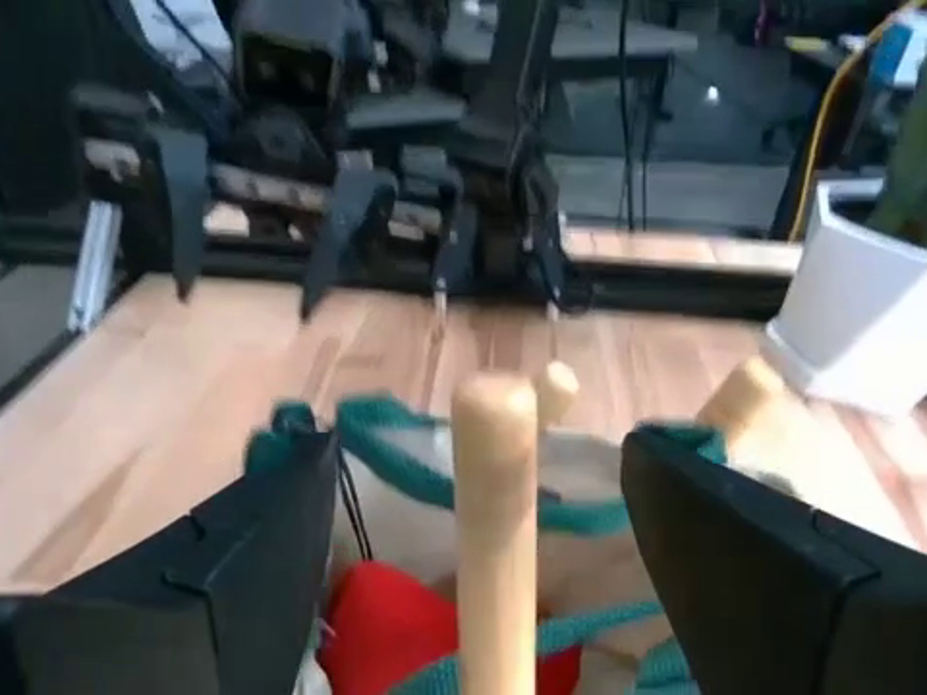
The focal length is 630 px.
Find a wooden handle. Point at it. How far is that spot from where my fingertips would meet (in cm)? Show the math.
Where the fingertips would meet: at (491, 453), depth ≈ 10.9 cm
Wooden handle: at (493, 417), depth ≈ 10.9 cm
Ahead = object depth − fingertip depth = 10.9 − 10.9 = 0.0 cm
Right of the fingertips ≈ 0.0 cm
Down from the fingertips ≈ -0.6 cm
Total distance = √(ahead² + right² + down²) = √(0.0² + 0.0² + (-0.6)²) = 0.6 cm
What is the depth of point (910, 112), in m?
0.415
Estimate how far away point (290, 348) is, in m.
0.538
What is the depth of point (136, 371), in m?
0.506
